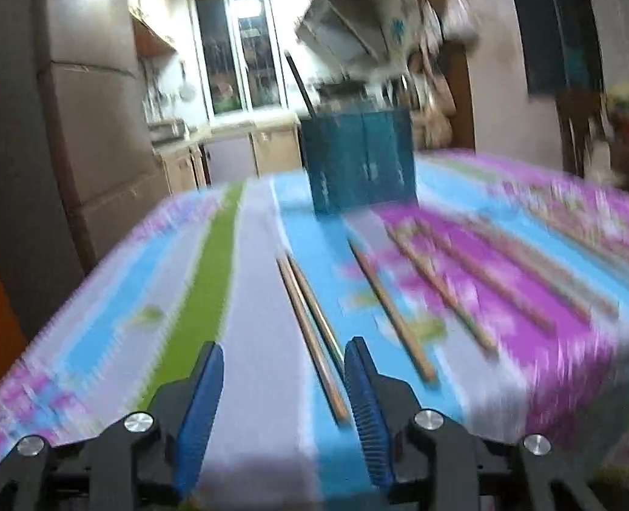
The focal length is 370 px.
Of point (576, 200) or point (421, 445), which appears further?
point (576, 200)

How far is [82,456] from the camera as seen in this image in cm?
5.7

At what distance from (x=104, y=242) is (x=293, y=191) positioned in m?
0.505

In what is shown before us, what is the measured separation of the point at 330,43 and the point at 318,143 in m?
2.609

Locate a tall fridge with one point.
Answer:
(83,116)

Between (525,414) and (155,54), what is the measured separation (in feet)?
11.950

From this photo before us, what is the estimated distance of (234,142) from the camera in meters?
3.009

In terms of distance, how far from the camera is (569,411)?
17.4 centimetres

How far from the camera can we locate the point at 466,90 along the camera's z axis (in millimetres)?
1439

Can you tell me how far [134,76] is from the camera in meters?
1.061

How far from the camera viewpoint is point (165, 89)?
3.084 meters

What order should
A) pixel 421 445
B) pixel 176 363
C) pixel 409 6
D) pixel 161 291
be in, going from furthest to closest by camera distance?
pixel 409 6
pixel 161 291
pixel 176 363
pixel 421 445

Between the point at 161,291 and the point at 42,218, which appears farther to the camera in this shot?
the point at 42,218

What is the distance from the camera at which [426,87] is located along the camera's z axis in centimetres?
159.4

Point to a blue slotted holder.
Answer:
(359, 158)

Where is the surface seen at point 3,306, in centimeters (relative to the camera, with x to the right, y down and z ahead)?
(-74.1, 12.1, 65.8)

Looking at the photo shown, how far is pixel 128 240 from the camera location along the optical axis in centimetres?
54.3

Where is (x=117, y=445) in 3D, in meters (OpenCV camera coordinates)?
(-0.039, 0.038, 0.060)

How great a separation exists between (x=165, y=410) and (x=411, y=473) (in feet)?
0.187
